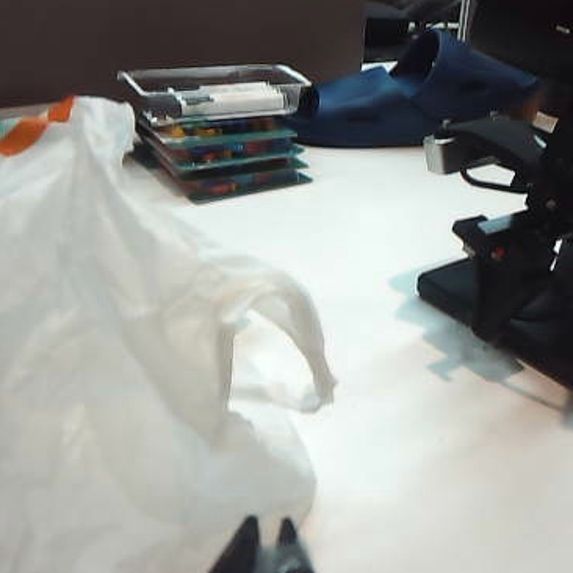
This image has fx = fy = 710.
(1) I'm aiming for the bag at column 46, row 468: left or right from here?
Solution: left
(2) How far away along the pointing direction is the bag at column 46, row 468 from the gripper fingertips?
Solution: 11.5 cm
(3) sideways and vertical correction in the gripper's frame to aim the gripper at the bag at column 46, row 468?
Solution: 9.2 cm to the left, 10.4 cm down
